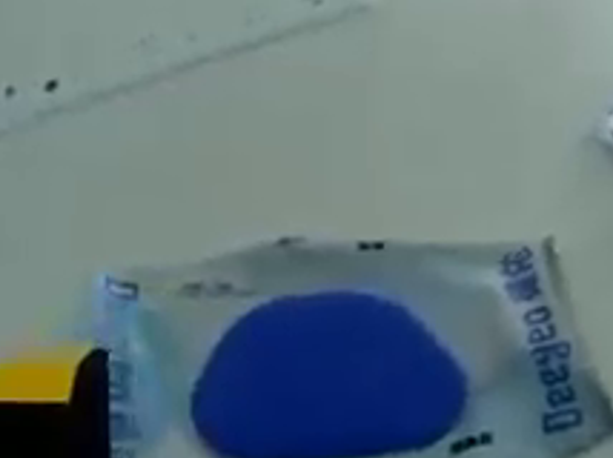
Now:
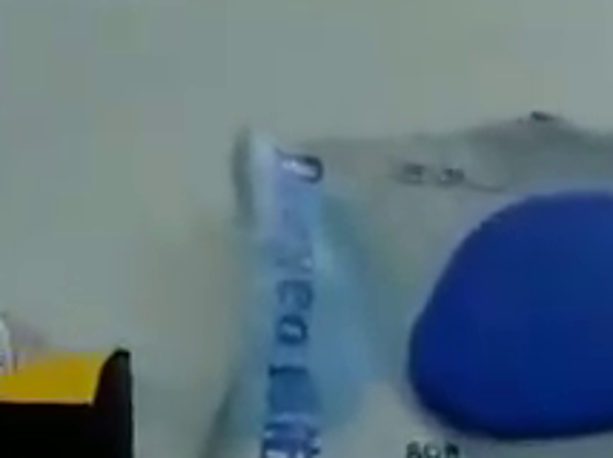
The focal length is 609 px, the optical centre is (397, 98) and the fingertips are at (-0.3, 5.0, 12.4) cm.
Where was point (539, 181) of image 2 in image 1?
[286, 286]
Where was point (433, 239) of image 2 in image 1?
[208, 330]
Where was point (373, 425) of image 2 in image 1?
[167, 449]
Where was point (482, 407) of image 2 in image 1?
[241, 441]
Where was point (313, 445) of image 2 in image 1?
out of view
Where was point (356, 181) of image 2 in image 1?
[159, 297]
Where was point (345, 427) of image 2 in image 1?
[150, 450]
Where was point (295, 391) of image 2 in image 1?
[119, 428]
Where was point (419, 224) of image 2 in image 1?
[198, 322]
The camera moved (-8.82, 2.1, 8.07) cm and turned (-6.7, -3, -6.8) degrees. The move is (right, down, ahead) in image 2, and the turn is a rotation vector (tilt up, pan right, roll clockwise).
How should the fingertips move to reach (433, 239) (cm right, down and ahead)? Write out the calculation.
In image 1: (208, 330)
Lens distortion: too large to triangulate
Estimated depth ~ 17.2 cm
Right of the camera = (x - centre x) * depth / focal length = (433 - 397) * 17.2 / 609 = 1.0 cm
Down from the camera = (y - centre y) * depth / focal length = (239 - 98) * 17.2 / 609 = 4.0 cm
From the fingertips = (right, down, depth) - fingertips = (1.0, 4.0, 17.2) - (-0.3, 5.0, 12.4) = (1.3, -1.0, 4.8) cm
Between the fingers? no
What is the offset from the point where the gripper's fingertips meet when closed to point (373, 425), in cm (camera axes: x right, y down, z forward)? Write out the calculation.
In image 1: (167, 449)
Lens distortion: too large to triangulate
Estimated depth ~ 13.8 cm
Right of the camera ~ -0.6 cm
Down from the camera ~ 8.2 cm
From the fingertips = (right, down, depth) - fingertips = (-0.6, 8.2, 13.8) - (-0.3, 5.0, 12.4) = (-0.3, 3.2, 1.4) cm
Between the fingers? no
